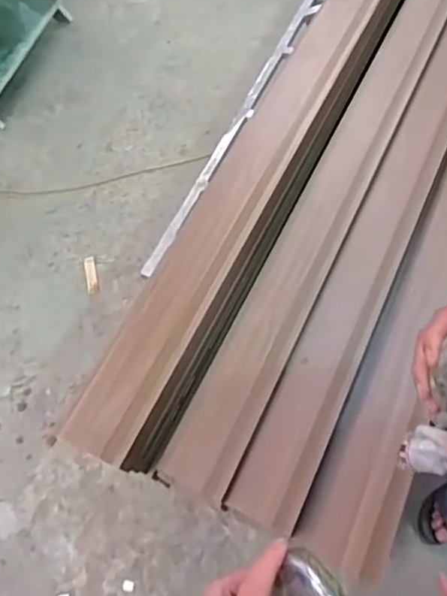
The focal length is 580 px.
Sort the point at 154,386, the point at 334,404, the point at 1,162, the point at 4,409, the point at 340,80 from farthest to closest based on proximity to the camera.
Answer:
the point at 1,162
the point at 4,409
the point at 340,80
the point at 334,404
the point at 154,386

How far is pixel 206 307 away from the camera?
1.074m

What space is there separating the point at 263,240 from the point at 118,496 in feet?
2.394

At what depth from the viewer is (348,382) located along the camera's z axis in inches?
45.37

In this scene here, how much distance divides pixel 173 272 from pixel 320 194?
1.270ft

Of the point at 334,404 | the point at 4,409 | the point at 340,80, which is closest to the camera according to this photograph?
the point at 334,404

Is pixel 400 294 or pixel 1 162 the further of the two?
pixel 1 162

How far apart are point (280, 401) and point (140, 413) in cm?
27.4

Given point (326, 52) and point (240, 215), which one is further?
point (326, 52)

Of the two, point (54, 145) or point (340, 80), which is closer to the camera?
point (340, 80)

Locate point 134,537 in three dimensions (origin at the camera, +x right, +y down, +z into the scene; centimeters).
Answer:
(-18.9, 52.7, 144.9)

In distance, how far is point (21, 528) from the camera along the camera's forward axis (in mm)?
1491

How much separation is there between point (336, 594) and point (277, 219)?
881mm

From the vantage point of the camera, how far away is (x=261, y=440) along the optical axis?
112.2cm

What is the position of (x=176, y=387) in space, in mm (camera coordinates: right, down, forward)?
(-76, 147, 1069)

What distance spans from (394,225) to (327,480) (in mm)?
528

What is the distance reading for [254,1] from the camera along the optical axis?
231.1 centimetres

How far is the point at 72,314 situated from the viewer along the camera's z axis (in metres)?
1.728

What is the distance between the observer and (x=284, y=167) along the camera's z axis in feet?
3.888

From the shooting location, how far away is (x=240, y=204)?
3.658 ft

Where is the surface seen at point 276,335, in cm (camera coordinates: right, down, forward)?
(10.9, 6.5, 115.4)

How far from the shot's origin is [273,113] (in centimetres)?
119.4

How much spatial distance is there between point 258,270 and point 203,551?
0.679 metres
